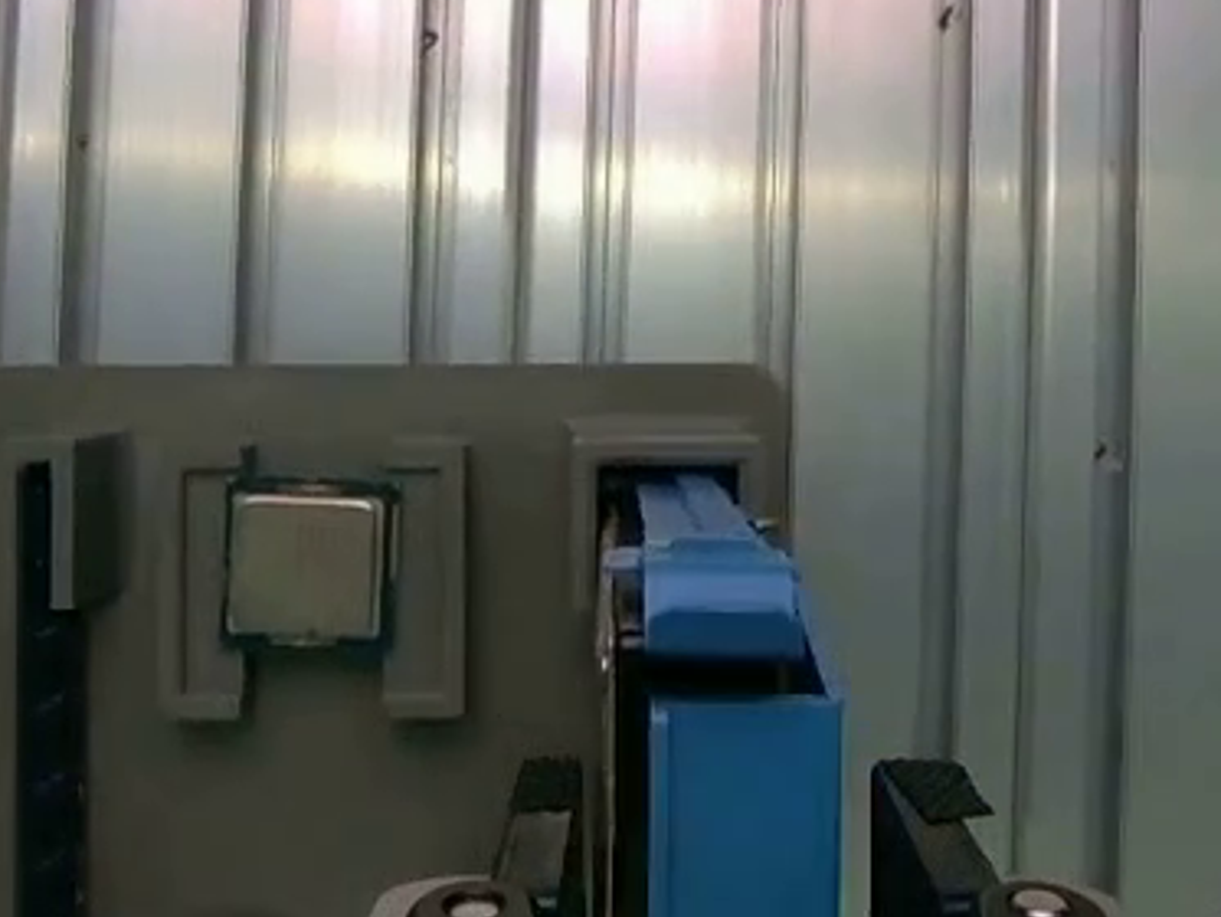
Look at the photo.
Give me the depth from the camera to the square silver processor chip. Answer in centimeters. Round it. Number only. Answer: 27
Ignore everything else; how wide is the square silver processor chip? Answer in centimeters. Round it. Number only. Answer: 3
